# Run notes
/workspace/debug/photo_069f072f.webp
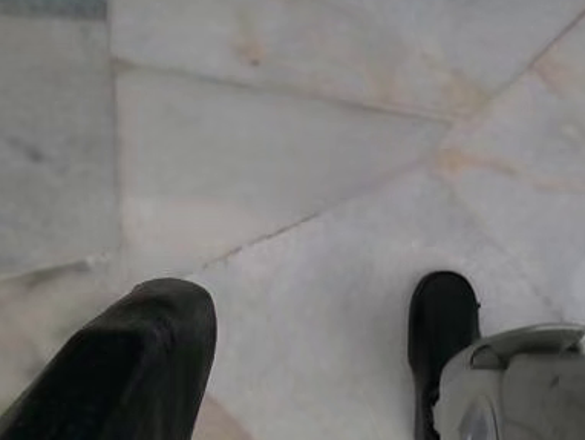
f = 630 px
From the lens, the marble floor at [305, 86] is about 0.635m away.
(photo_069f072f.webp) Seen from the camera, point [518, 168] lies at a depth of 0.612m.
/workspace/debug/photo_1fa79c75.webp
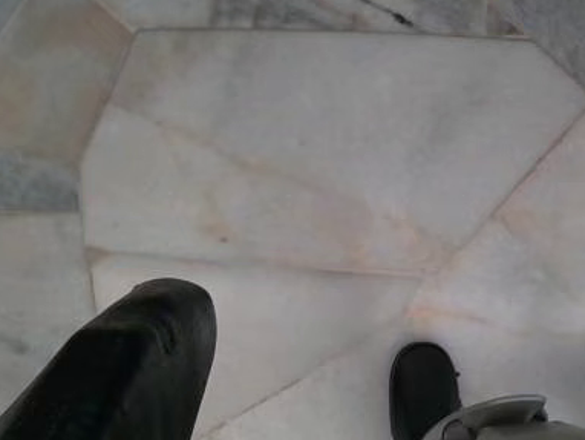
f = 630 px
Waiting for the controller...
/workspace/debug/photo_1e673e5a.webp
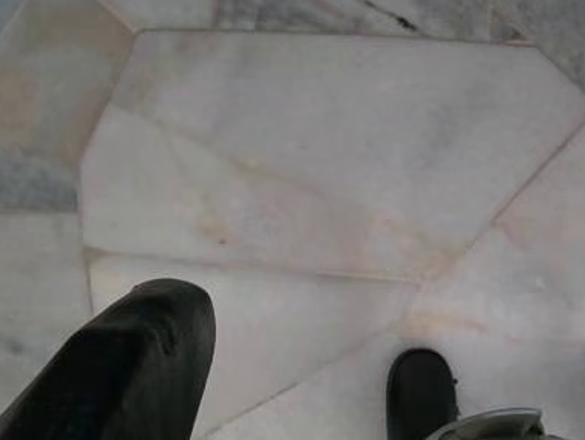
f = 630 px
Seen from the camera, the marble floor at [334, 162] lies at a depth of 0.646m.
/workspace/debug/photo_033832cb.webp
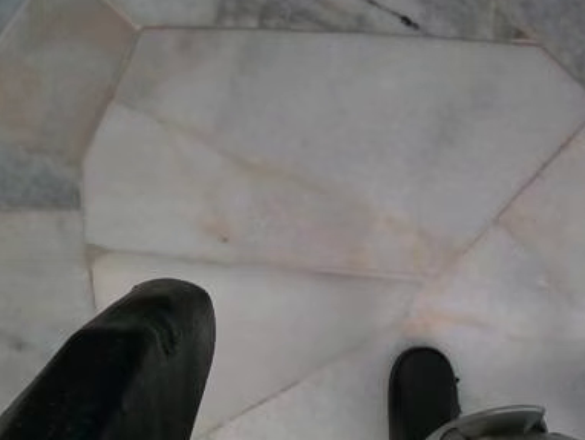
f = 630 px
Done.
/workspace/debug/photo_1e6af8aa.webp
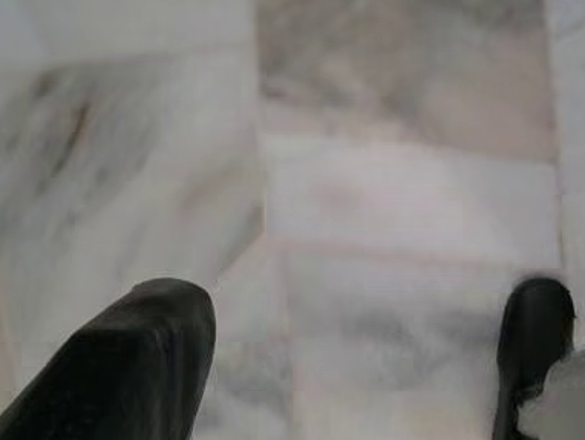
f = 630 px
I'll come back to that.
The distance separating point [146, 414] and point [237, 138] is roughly 0.616m.
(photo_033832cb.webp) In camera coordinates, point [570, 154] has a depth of 0.617m.
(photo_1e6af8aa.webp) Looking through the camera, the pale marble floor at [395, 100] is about 0.649m away.
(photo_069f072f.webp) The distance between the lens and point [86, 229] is 0.647m.
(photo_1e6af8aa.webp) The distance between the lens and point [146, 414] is 0.072m.
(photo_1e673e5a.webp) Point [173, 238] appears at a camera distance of 0.658m.
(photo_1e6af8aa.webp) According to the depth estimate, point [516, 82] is 0.631m from the camera.
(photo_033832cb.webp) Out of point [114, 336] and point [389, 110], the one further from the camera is point [389, 110].
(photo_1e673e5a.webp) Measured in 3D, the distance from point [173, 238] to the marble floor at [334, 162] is 0.183m.
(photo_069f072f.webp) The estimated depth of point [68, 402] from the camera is 0.064m.
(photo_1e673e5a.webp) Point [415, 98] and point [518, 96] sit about 0.106m from each other.
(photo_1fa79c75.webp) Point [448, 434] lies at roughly 0.326m from the camera.
